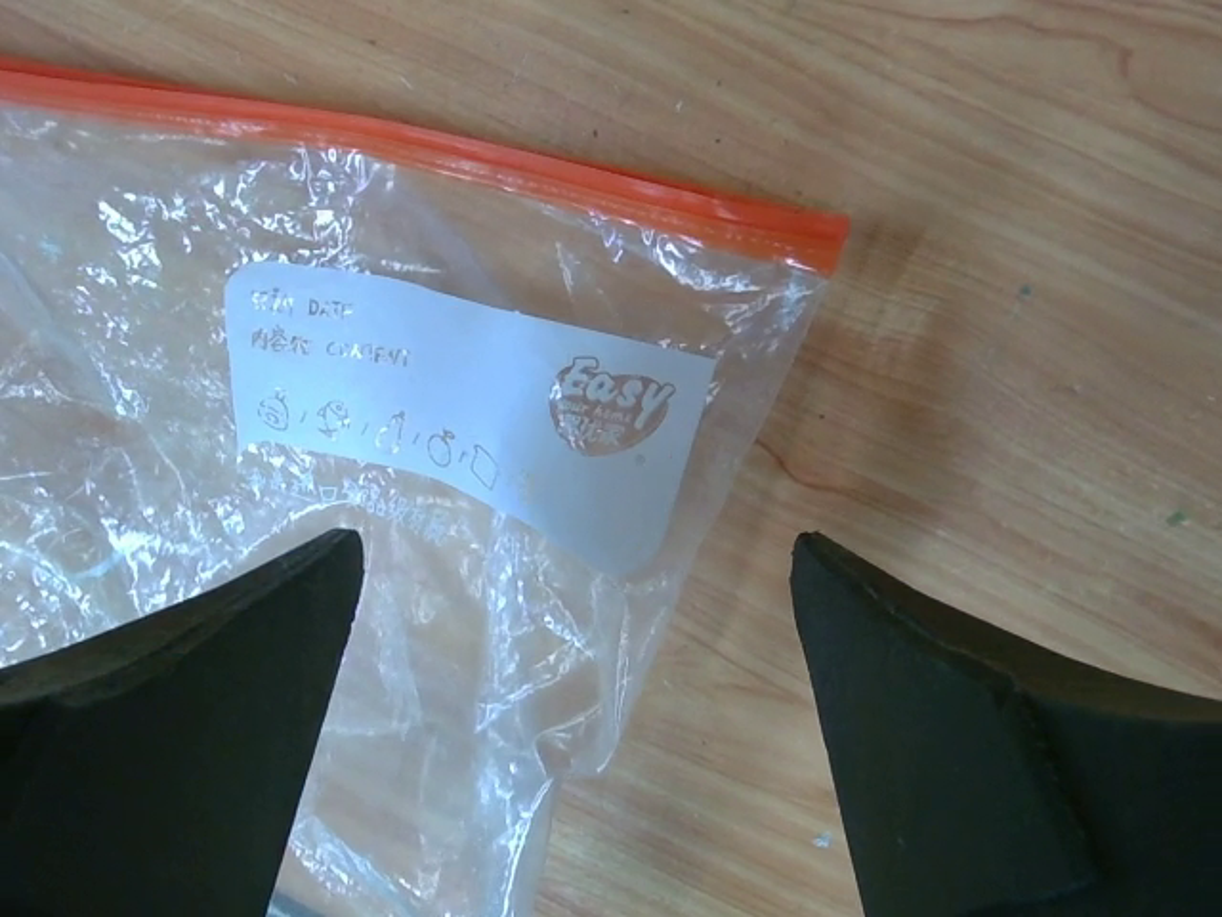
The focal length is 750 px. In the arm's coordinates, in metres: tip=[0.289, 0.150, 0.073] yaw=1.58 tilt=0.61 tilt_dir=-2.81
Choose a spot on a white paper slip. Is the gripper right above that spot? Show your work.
White paper slip: at (562, 425)
Going straight down, the gripper lands at: (594, 518)
Offset right in the picture ≈ -0.008 m
Offset up in the picture ≈ 0.021 m
Picture right, in the arm's axes = (cos(yaw), sin(yaw)) = (cos(1.58), sin(1.58)) = (-0.009, 1.000)
Picture up, in the arm's axes = (-sin(yaw), cos(yaw)) = (-1.000, -0.009)
Move = offset right × picture right + offset up × picture up = -0.008 × (-0.009, 1.000) + 0.021 × (-1.000, -0.009) = (-0.021, -0.008) m
New position = tip + move = (0.289, 0.150) + (-0.021, -0.008) = (0.268, 0.142) m
Distance to move = √((-0.021)² + (-0.008)²) = 0.022 m
Lined up (within 0.02 m)? 0.022 ≥ 0.02, so no
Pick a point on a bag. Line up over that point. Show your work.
Bag: at (291, 323)
Going straight down, the gripper lands at: (594, 518)
Offset right in the picture ≈ -0.095 m
Offset up in the picture ≈ 0.037 m
Picture right, in the arm's axes = (cos(yaw), sin(yaw)) = (cos(1.58), sin(1.58)) = (-0.009, 1.000)
Picture up, in the arm's axes = (-sin(yaw), cos(yaw)) = (-1.000, -0.009)
Move = offset right × picture right + offset up × picture up = -0.095 × (-0.009, 1.000) + 0.037 × (-1.000, -0.009) = (-0.036, -0.095) m
New position = tip + move = (0.289, 0.150) + (-0.036, -0.095) = (0.253, 0.055) m
Distance to move = √((-0.036)² + (-0.095)²) = 0.102 m
Already lined up (within 0.02 m)? 0.102 ≥ 0.02, so no
